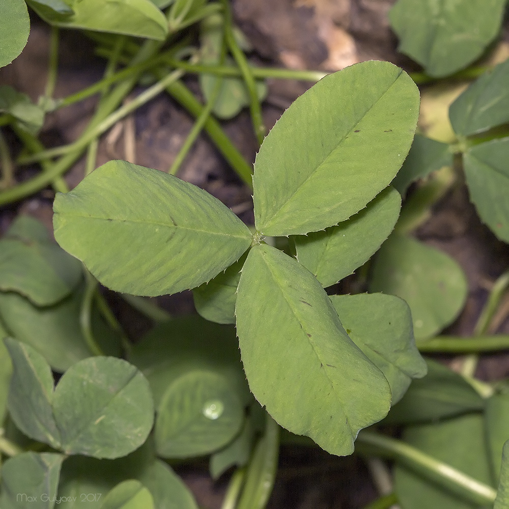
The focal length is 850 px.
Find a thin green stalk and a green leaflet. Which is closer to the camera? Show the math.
Thin green stalk: pixel (237, 72), depth ~ 13.0 cm
Green leaflet: pixel (304, 354), depth ~ 8.7 cm
Depths: 8.7 < 13.0
Closer: green leaflet
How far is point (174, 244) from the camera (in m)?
0.088
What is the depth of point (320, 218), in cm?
9.3
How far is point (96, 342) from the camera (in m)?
0.125
